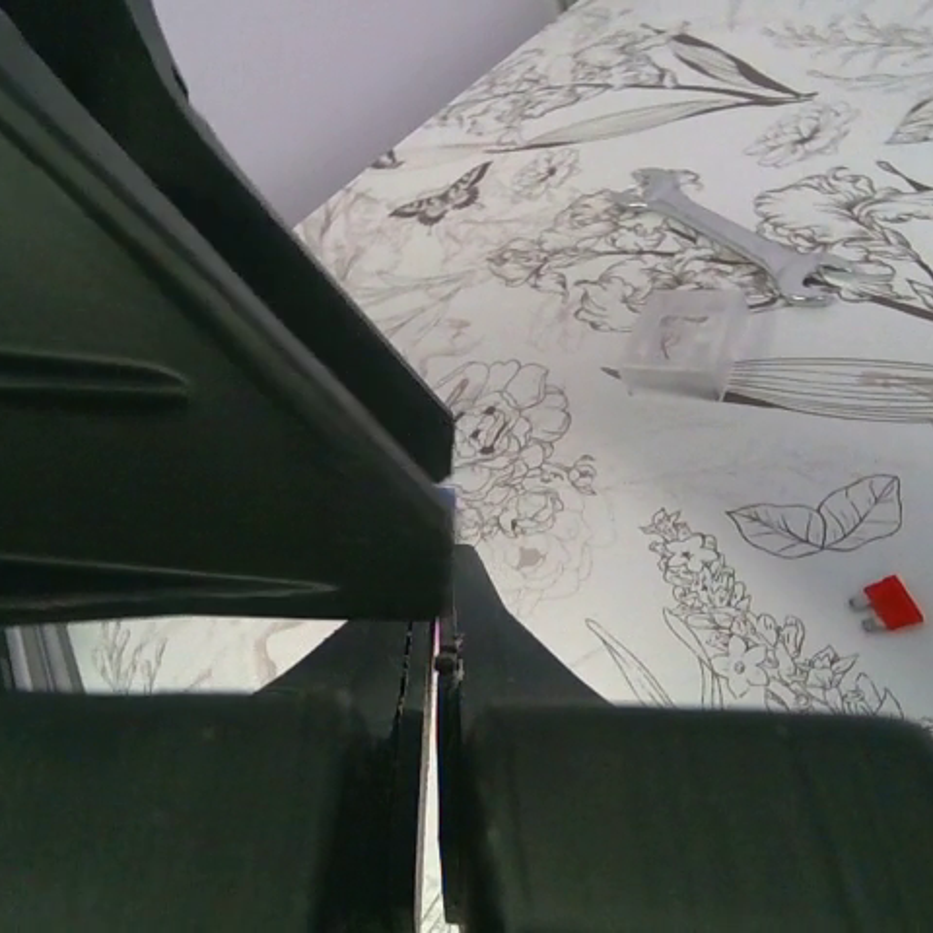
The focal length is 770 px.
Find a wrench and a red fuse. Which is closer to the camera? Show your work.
Wrench: at (657, 193), depth ≈ 49.1 cm
Red fuse: at (895, 611), depth ≈ 27.2 cm
Comparison: 27.2 < 49.1
Closer to the camera: red fuse
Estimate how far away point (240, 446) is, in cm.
7.8
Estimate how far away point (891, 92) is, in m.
0.45
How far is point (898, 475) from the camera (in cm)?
30.6
